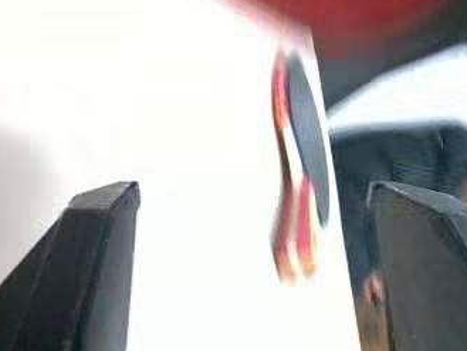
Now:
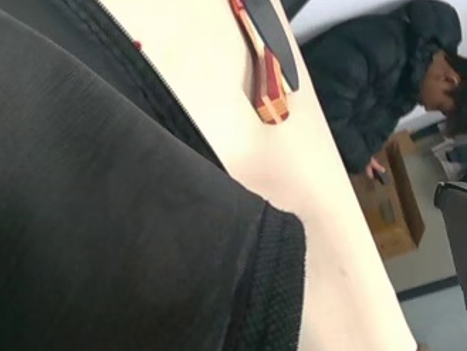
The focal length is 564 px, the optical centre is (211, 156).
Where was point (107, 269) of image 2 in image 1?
out of view
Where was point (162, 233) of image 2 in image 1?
out of view
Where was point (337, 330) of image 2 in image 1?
out of view
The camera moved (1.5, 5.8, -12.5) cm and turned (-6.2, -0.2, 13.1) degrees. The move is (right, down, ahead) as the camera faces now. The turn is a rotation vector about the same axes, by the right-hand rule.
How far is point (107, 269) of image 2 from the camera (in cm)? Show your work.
Match in image 1: out of view, so can't triangulate
Estimated depth ~ 10.6 cm
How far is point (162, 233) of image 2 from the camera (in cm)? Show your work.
Match in image 1: out of view, so can't triangulate
Estimated depth ~ 11.5 cm
